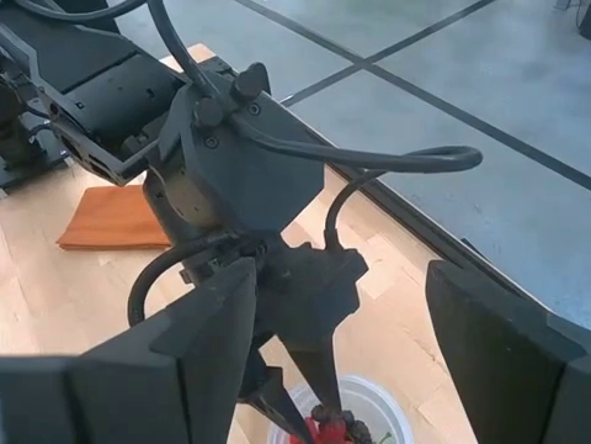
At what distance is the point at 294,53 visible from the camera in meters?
2.612

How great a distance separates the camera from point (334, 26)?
9.163ft

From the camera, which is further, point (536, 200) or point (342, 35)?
point (342, 35)

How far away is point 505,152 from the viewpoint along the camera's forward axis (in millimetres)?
1804

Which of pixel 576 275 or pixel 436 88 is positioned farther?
pixel 436 88

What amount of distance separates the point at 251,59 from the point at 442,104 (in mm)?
1261

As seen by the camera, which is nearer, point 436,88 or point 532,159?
point 532,159

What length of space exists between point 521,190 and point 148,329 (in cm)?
186.6

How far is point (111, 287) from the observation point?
490mm

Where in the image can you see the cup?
[341,413]

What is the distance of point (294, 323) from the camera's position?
0.678ft

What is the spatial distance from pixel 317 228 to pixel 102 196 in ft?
1.054

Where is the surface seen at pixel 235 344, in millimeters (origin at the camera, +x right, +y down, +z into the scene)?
(-13, 26, 86)

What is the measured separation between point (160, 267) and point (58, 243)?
1.255ft

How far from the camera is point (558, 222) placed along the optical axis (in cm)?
152.2

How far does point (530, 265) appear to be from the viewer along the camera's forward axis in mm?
1415

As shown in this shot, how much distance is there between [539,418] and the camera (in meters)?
0.060

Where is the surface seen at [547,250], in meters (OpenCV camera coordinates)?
(0.939, 0.108, 1.448)
